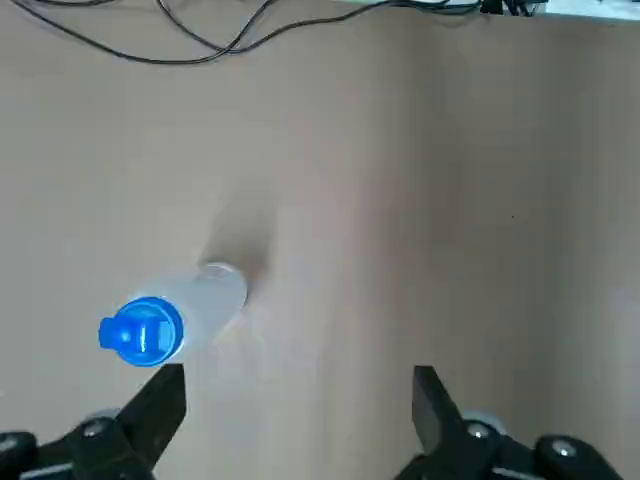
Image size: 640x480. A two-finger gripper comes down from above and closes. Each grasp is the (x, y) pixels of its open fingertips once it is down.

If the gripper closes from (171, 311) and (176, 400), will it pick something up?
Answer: No

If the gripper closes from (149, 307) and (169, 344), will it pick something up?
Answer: No

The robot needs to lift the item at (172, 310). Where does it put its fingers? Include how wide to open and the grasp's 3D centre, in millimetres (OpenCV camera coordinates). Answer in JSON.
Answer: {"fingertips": [[138, 285], [180, 365]], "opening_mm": 86, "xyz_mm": [-154, 77, 367]}

